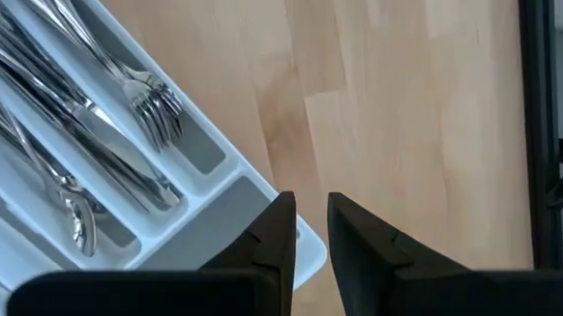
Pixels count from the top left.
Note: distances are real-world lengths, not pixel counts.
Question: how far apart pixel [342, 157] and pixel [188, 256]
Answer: About 7.8 inches.

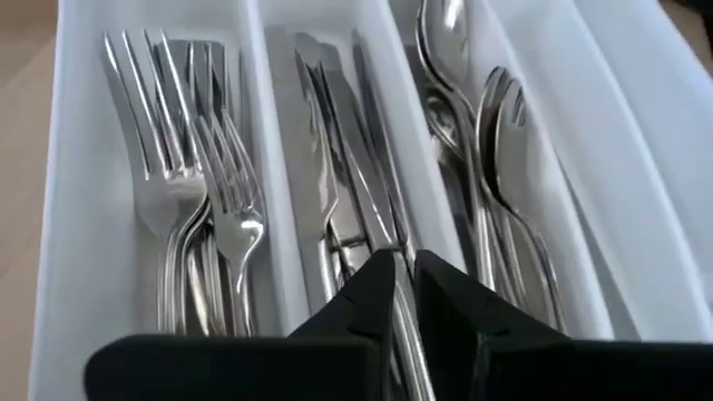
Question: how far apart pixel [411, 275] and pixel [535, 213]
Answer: About 2.5 inches.

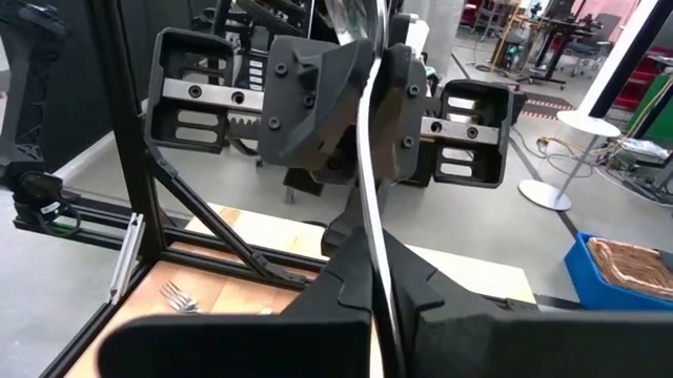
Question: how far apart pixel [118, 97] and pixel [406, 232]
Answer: About 78.5 inches.

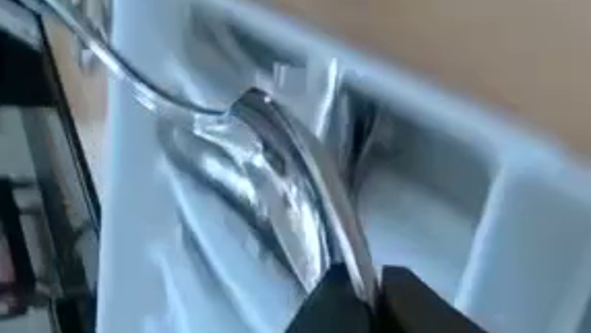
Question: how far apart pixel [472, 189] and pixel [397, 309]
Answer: About 5.9 inches.

